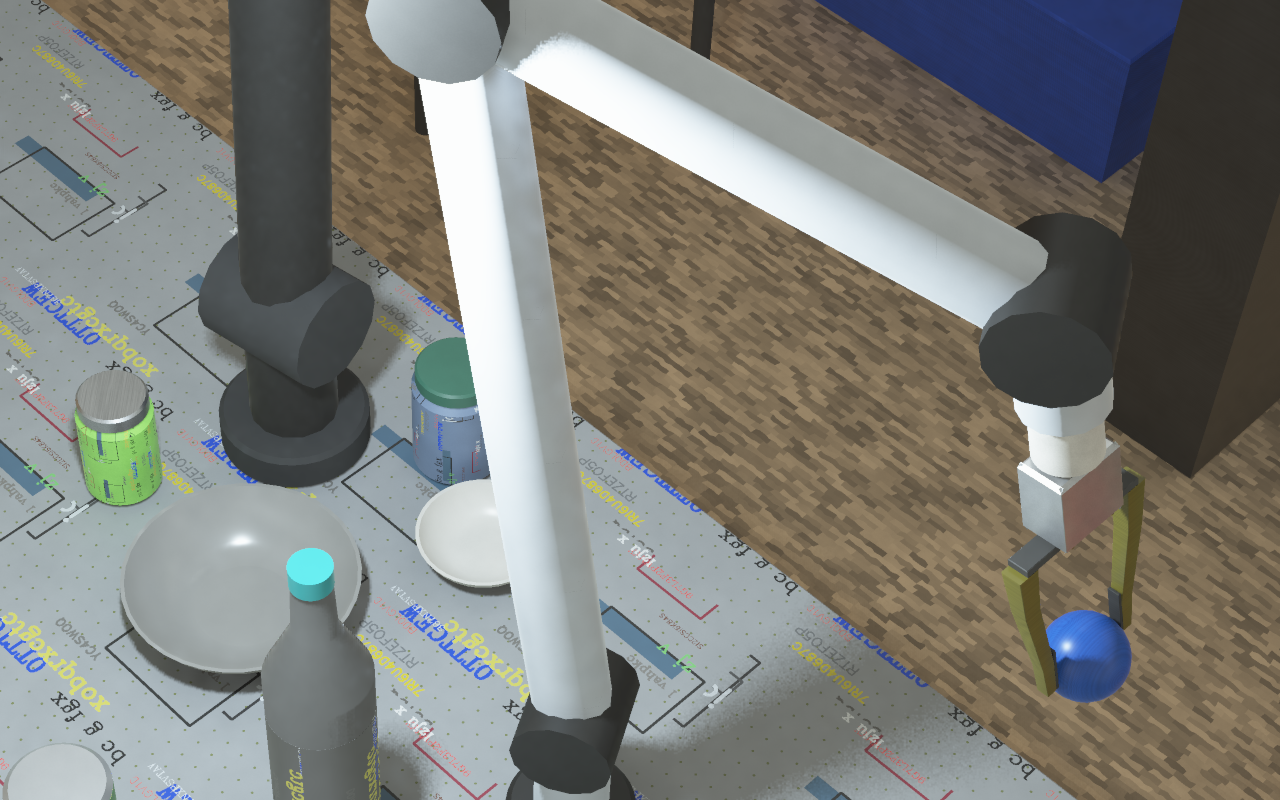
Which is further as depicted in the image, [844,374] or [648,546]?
[844,374]

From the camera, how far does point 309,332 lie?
1.987 m

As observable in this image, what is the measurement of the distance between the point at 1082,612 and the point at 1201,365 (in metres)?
1.684

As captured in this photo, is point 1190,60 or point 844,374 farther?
point 844,374

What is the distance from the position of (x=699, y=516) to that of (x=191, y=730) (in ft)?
1.442

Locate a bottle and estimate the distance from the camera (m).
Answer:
(320, 695), 1.737 m

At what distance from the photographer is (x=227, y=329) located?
6.641 ft

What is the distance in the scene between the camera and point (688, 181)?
3.695 metres

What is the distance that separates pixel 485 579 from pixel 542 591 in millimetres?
390

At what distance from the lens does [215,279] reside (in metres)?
2.015

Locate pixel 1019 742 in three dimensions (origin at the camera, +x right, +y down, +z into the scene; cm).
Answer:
(44.4, 40.1, 308.7)

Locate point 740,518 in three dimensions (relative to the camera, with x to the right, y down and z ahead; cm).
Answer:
(12.5, 14.8, 329.3)

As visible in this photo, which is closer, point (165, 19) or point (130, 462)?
point (130, 462)

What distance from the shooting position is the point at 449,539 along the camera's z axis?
2.083 m

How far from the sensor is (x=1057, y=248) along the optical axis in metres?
1.398

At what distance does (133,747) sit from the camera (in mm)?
1944

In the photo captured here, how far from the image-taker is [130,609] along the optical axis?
1978 millimetres

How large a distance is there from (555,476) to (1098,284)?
0.376 metres
